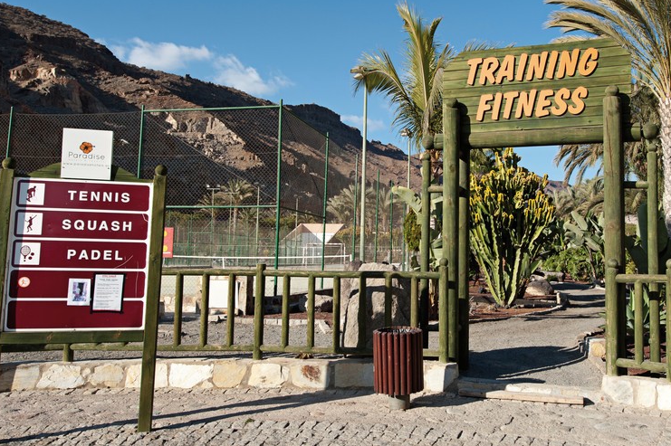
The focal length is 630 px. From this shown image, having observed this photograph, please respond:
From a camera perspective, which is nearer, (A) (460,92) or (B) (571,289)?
(A) (460,92)

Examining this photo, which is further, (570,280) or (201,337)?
(570,280)

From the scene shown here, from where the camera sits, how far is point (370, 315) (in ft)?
24.9

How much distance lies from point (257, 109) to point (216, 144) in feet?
189

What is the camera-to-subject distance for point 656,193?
623 cm

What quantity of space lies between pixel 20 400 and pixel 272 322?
5.43 metres

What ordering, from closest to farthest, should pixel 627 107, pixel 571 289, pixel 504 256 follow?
1. pixel 627 107
2. pixel 504 256
3. pixel 571 289

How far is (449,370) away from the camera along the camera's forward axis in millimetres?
5935

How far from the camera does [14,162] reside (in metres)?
5.15

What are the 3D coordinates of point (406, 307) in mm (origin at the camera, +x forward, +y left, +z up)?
(8855, -1010, -1189)

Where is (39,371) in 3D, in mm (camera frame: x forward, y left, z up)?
(6547, 2857, -1449)

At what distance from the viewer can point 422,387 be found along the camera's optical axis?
540 centimetres

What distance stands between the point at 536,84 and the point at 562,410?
327 centimetres

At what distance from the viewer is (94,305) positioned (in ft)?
17.3

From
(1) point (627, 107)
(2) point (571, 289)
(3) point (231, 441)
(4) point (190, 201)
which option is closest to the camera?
(3) point (231, 441)

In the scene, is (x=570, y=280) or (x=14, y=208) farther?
(x=570, y=280)

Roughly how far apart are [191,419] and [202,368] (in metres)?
1.10

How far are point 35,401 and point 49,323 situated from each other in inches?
53.3

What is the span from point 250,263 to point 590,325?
1072cm

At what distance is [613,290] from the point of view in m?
5.59

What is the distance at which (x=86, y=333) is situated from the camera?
522cm

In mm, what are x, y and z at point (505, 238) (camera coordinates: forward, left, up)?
(12564, -3481, -316)

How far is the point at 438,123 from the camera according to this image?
606 inches
